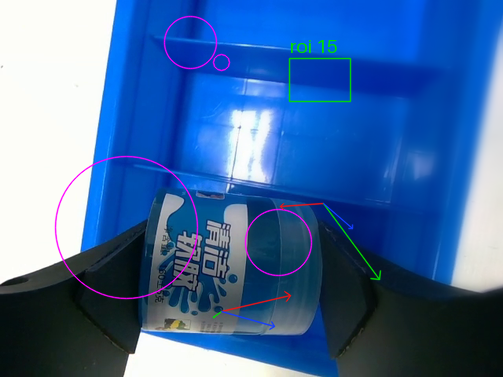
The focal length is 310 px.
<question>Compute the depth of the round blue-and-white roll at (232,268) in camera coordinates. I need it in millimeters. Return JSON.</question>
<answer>{"estimate_mm": 110}</answer>
